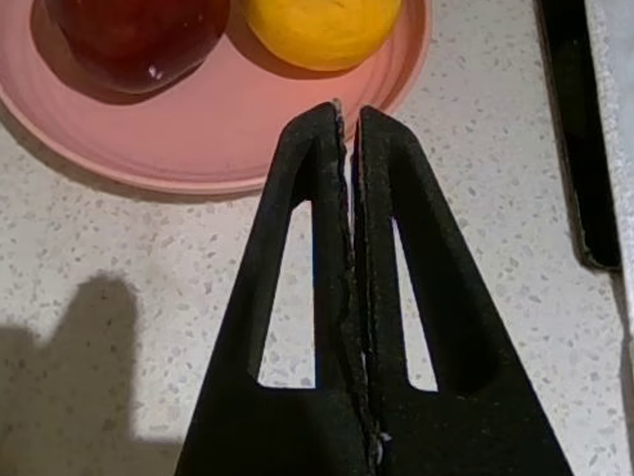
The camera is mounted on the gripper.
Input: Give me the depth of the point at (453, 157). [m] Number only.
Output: 0.372
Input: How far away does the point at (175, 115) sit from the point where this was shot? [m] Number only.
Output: 0.363
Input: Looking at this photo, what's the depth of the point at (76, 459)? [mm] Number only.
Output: 299
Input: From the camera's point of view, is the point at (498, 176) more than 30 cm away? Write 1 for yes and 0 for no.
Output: 1
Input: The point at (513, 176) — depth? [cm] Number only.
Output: 37.1
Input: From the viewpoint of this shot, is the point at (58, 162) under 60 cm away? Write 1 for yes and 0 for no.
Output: 1
